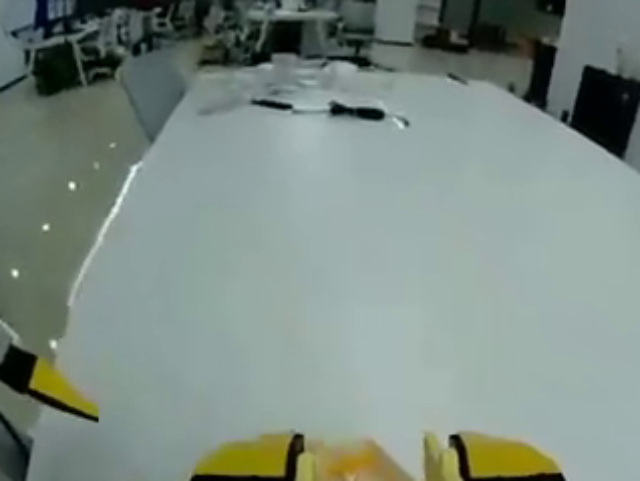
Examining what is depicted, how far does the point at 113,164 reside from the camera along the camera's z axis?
3.17 metres

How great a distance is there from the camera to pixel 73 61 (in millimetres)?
4693

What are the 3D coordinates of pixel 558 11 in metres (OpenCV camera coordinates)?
(1.806, -1.852, 2.619)

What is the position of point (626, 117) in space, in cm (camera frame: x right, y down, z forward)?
(181.3, -76.8, 199.8)

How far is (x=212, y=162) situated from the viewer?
2.635 ft

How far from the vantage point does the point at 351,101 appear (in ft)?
3.88

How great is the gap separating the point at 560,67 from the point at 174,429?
3.23 m

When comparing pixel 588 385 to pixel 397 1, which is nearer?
pixel 588 385

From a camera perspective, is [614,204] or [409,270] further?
[614,204]

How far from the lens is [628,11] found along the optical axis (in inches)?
73.33

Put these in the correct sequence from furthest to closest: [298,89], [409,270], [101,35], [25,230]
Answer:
[101,35] > [25,230] > [298,89] > [409,270]

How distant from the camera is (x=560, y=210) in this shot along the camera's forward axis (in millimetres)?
694

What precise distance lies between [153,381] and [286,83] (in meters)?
1.09

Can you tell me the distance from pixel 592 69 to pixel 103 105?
4.94 metres

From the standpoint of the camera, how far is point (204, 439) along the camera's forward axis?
1.079 feet

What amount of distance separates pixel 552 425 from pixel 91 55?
6.27m

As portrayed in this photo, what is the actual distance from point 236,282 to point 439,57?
5509mm

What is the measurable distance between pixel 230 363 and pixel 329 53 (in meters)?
5.22

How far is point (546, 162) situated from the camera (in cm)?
89.7

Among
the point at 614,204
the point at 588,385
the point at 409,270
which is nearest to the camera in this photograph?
the point at 588,385

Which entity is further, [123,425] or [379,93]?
[379,93]

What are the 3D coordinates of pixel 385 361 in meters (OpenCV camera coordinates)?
(0.063, 0.120, 0.408)

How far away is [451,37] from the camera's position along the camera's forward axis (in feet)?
17.52
